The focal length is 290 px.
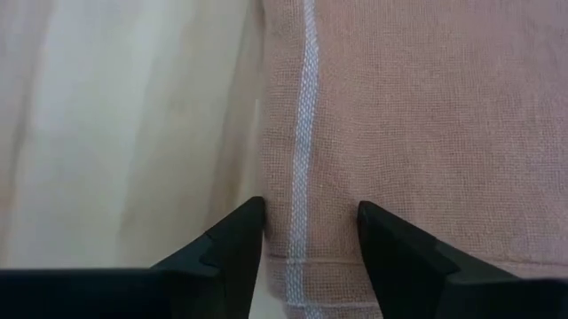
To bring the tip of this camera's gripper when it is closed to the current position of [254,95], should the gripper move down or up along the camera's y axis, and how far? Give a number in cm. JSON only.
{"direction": "up", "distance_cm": 4.6}

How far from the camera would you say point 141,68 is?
114 millimetres

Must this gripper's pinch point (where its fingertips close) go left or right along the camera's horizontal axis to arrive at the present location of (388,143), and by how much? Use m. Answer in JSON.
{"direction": "right", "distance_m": 0.031}

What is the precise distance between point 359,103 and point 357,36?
30 millimetres

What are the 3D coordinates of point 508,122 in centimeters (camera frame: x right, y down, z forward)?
(9.3, -1.6, 11.8)

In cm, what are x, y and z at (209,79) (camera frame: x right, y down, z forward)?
(-3.0, -3.4, 11.7)

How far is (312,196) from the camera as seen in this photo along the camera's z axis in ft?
0.35

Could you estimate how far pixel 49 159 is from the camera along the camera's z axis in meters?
0.11

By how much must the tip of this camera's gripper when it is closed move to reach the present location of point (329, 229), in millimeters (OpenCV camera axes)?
(6, 7, -4)

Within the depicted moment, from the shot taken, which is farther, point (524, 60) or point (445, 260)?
point (524, 60)

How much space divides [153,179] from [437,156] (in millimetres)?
113

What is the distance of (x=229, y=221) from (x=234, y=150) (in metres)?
0.04

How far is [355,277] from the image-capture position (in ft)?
0.34

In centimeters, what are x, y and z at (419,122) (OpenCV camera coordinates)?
(5.5, -1.6, 11.7)

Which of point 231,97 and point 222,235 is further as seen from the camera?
point 231,97

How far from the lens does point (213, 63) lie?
4.64 inches

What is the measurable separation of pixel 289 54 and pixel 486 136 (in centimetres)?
8.7

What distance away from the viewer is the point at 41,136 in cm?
10.9

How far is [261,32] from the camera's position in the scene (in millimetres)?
121

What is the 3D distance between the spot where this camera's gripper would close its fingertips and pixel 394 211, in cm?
3.2

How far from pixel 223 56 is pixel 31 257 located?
106mm

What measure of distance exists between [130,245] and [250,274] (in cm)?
5.7

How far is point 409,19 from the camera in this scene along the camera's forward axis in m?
0.12

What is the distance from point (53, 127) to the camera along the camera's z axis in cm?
11.0
